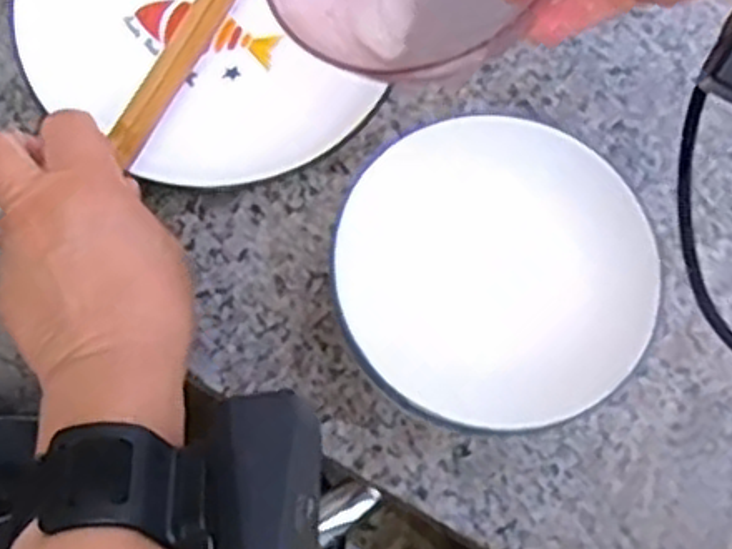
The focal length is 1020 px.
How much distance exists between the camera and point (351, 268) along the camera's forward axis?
39.5 cm

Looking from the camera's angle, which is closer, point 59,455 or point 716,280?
point 59,455

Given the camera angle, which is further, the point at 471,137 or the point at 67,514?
the point at 471,137

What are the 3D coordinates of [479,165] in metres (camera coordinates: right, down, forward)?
(0.044, -0.043, 0.408)

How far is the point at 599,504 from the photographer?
1.493 feet

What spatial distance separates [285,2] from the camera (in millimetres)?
404

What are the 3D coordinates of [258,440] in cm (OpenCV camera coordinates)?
(-3.4, 5.3, 32.1)

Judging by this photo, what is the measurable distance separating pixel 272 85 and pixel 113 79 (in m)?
0.078

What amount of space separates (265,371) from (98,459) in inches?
6.12

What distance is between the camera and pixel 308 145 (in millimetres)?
451

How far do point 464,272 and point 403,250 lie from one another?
0.025 m

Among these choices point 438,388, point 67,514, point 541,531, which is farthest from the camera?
point 541,531

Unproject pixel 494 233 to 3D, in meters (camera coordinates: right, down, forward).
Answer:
(0.050, -0.016, 0.405)

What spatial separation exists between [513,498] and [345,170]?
6.67 inches

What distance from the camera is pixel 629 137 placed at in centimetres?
50.5

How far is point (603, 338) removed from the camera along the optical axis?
0.399 m

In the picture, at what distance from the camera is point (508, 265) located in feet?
1.323

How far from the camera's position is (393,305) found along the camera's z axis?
15.52 inches

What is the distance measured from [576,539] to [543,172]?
162mm

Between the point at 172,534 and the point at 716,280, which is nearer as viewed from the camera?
the point at 172,534

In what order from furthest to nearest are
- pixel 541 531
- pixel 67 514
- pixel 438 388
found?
pixel 541 531 → pixel 438 388 → pixel 67 514

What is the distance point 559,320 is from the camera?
40.0cm
